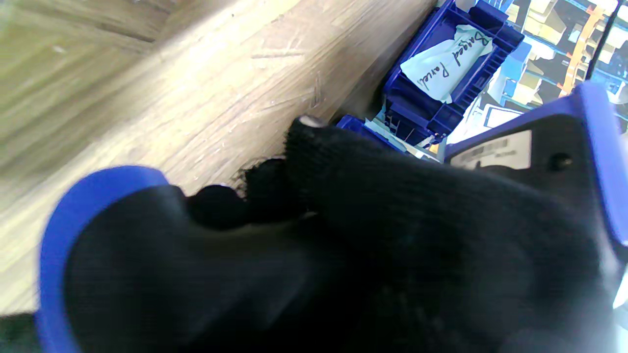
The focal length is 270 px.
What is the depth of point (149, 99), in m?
0.110
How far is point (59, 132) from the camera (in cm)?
8.9
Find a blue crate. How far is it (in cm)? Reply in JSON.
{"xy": [410, 116], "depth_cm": 43.2}
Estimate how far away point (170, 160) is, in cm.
14.4
